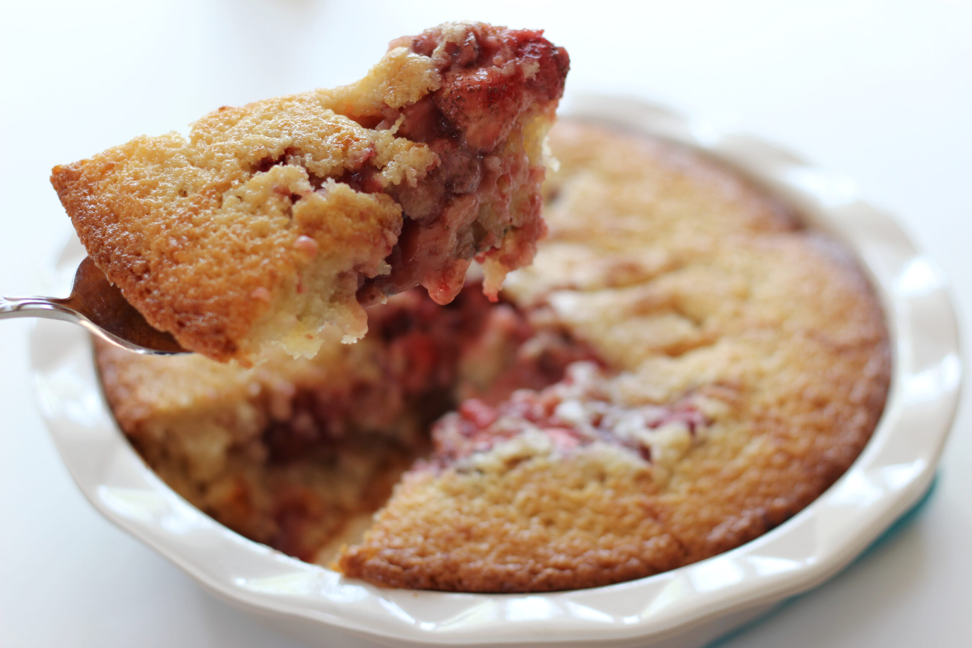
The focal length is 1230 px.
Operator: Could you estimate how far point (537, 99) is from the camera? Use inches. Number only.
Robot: 11.5
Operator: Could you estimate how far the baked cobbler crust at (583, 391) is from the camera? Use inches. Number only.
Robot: 13.7
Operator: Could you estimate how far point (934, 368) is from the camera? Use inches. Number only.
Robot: 13.5
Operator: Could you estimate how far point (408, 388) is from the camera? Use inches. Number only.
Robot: 15.5
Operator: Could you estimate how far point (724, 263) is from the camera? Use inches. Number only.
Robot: 14.9
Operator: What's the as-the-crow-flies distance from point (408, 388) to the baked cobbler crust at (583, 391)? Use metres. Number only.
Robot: 0.069
